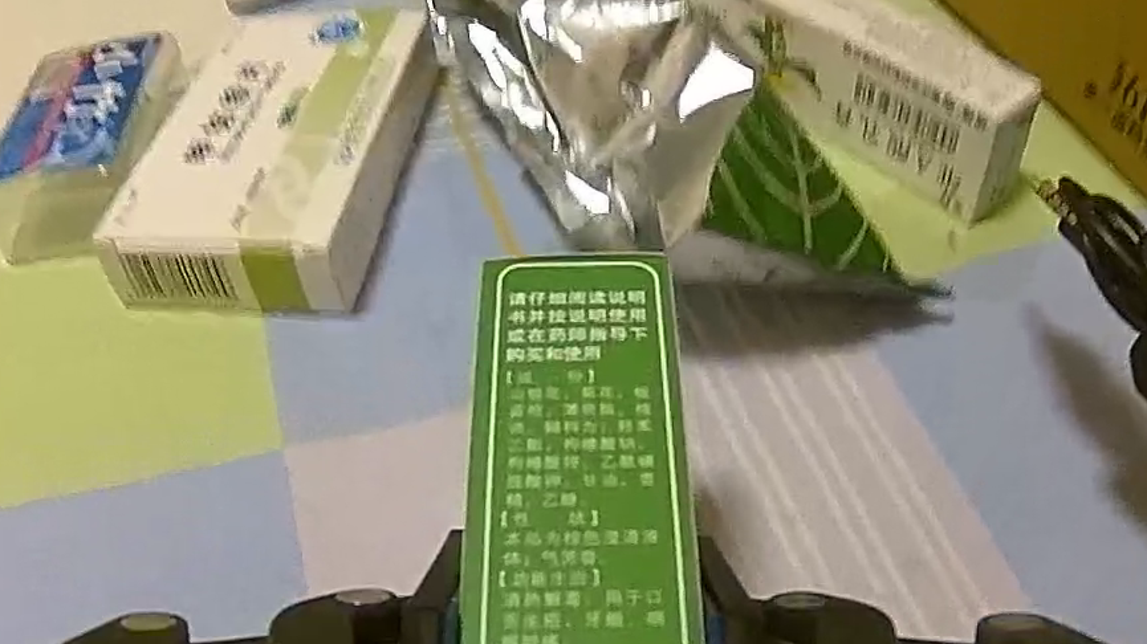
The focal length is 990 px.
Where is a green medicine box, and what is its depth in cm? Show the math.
Location: (580, 528)
Edge pixels: (461, 543), (696, 539)
Apparent size = sqrt((696 - 461)^2 + (543 - 539)^2) = 235 px
Physical size ≈ 3.0 cm
Depth = focal length * physical size / apparent size = 990 * 3.0 / 235 = 12.6 cm
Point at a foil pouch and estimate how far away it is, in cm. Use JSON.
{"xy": [610, 106], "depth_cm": 25.9}
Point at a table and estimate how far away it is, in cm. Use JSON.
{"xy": [0, 399], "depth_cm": 23.5}
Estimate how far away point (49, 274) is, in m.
0.267
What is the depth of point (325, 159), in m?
0.260
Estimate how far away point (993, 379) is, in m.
0.233
